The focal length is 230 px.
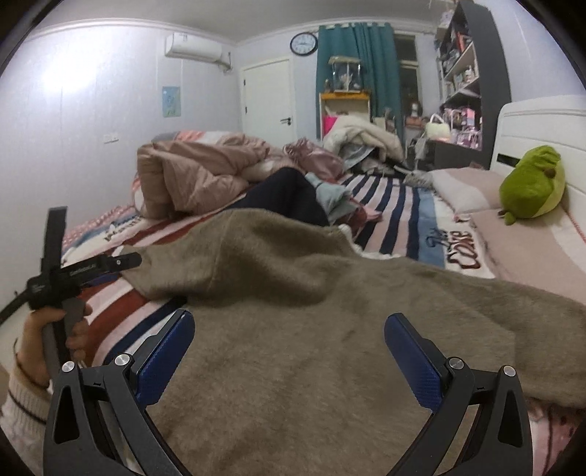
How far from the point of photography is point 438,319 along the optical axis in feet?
0.853

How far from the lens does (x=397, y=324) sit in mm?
99

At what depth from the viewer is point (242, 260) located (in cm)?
31.8

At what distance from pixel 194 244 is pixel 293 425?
1.032 feet

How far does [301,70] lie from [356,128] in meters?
1.878

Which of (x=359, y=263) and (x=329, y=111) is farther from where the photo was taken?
(x=329, y=111)

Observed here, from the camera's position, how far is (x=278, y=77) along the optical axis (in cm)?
268.5

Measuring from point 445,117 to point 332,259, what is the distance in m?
2.272

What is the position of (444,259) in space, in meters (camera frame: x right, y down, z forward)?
(0.353, 0.024, 0.427)

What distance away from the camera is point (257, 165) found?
1.034 meters

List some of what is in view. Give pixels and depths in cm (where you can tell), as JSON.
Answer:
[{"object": "fuzzy brown sweater", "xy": [329, 311], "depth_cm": 30.4}, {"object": "dark navy garment", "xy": [286, 193], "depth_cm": 43.0}, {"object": "striped bed blanket", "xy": [403, 216], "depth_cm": 66.5}, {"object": "green plush toy", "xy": [530, 182]}, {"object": "crumpled pink quilt", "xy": [197, 171], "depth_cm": 70.3}, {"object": "white headboard", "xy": [541, 121]}]

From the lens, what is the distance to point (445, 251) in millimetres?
456

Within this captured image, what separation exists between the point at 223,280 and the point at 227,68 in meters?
3.867

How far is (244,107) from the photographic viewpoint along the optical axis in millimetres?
3168

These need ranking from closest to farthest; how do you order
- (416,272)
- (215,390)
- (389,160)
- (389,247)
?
(215,390) < (416,272) < (389,247) < (389,160)

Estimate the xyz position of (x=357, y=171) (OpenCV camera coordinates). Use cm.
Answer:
(56.8, -64.3, 175.6)

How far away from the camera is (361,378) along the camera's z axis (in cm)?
19.1

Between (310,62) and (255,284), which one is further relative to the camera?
(310,62)
